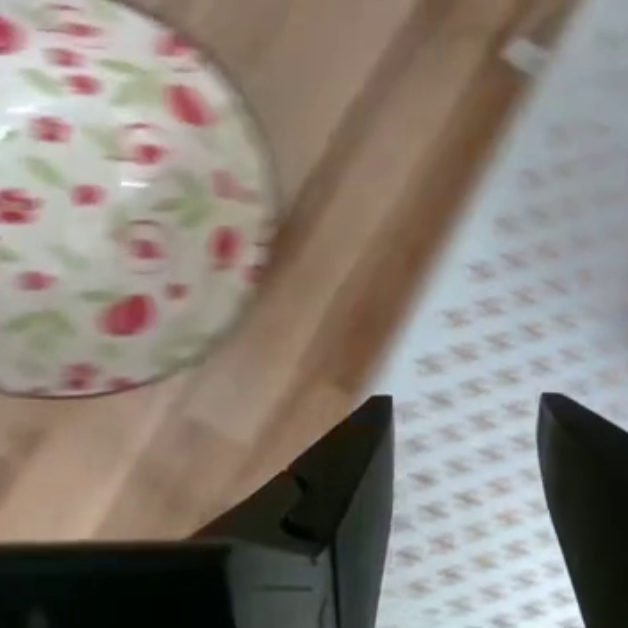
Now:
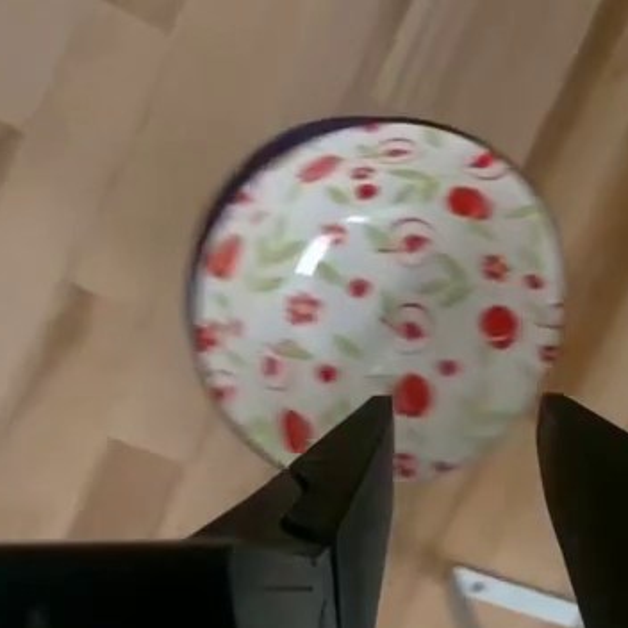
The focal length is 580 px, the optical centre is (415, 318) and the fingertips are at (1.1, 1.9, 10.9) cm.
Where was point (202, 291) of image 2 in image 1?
out of view
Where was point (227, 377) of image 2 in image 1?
out of view
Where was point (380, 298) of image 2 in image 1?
[113, 211]
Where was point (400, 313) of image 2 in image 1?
[134, 228]
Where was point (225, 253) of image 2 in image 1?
out of view
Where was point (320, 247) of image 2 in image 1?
[31, 139]
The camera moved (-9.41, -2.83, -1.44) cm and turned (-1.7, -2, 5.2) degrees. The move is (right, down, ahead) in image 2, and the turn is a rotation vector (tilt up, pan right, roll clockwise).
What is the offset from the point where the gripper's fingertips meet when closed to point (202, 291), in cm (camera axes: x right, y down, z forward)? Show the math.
Match in image 1: out of view, so can't triangulate
Depth ≈ 16.3 cm
Right of the camera = (x - centre x) × depth / focal length = (202 - 415) × 16.3 / 580 = -6.0 cm
Down from the camera = (y - centre y) × depth / focal length = (291 - 318) × 16.3 / 580 = -0.8 cm
From the fingertips = (right, down, depth) - fingertips = (-6.0, -0.8, 16.3) - (1.1, 1.9, 10.9) = (-7.1, -2.7, 5.4) cm
Between the fingers? no
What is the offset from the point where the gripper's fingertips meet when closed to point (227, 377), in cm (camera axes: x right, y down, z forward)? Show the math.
Match in image 1: out of view, so can't triangulate
Depth ≈ 17.4 cm
Right of the camera = (x - centre x) × depth / focal length = (227 - 415) × 17.4 / 580 = -5.6 cm
Down from the camera = (y - centre y) × depth / focal length = (377 - 318) × 17.4 / 580 = 1.8 cm
From the fingertips = (right, down, depth) - fingertips = (-5.6, 1.8, 17.4) - (1.1, 1.9, 10.9) = (-6.7, -0.1, 6.5) cm
Between the fingers? no
